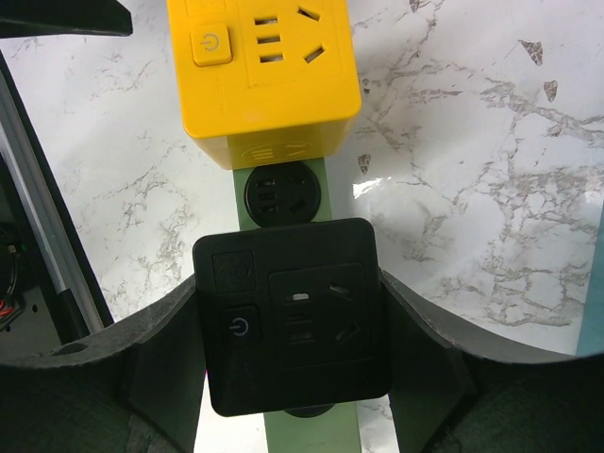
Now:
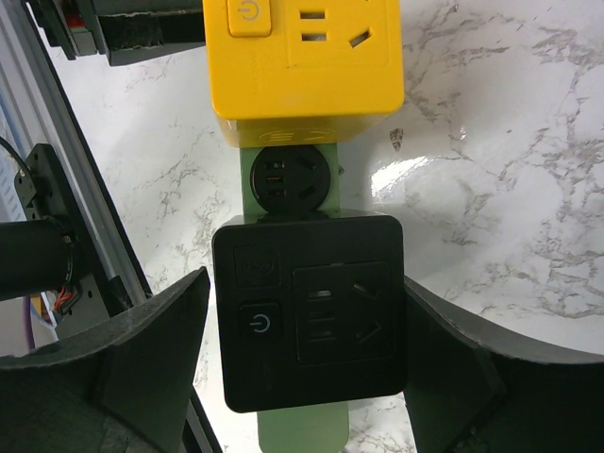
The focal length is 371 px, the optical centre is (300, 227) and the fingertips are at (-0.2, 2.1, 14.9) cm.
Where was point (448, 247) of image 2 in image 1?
[408, 263]
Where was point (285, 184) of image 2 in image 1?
[276, 200]
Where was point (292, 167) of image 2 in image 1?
[282, 184]
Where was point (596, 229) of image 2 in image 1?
[531, 249]
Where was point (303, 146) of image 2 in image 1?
[291, 163]
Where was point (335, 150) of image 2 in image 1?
[323, 165]
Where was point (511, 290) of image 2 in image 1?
[462, 301]
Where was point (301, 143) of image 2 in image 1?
[289, 160]
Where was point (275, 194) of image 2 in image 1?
[268, 211]
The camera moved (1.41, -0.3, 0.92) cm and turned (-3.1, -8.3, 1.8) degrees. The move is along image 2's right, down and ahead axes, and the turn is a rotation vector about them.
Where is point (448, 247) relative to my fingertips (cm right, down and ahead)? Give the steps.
Match in image 1: (408, 263)
Lens distortion: small
Without the rotation = (408, 263) rotated by (3.1, 8.3, -1.8) degrees = (470, 240)
Disparity in x = 470 - 448 = 22 px
Pixels from centre = 470 - 300 = 170 px
Depth = (focal length × move right - pixels from centre × move ahead) / disparity = (371 × 1.41 - 170 × 0.92) / 22 = (523.11 - 156.4) / 22 = 366.71 / 22 = 16.7 cm
Right of the camera = (x - centre x) × depth / focal length = (448 - 300) × 16.7 / 371 = 6.7 cm
Down from the camera = (y - centre y) × depth / focal length = (247 - 227) × 16.7 / 371 = 0.9 cm
From the fingertips = (right, down, depth) - fingertips = (6.7, 0.9, 16.7) - (-0.2, 2.1, 14.9) = (6.9, -1.2, 1.8) cm
Between the fingers? no
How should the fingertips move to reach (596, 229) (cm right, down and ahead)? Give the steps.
Match in image 1: (531, 249)
Lens distortion: small, but the parallax is too slight for a reliable depth
Estimated depth ≈ 14.4 cm
Right of the camera ≈ 11.7 cm
Down from the camera ≈ 0.1 cm
From the fingertips = (right, down, depth) - fingertips = (11.7, 0.1, 14.4) - (-0.2, 2.1, 14.9) = (11.9, -2.0, -0.5) cm
Between the fingers? no
